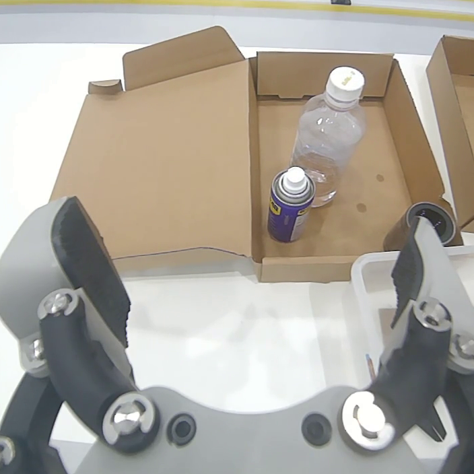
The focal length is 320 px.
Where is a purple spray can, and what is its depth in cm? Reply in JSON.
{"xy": [287, 209], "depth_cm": 32.5}
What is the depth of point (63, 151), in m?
0.469
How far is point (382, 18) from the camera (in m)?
2.090
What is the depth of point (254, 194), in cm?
38.3
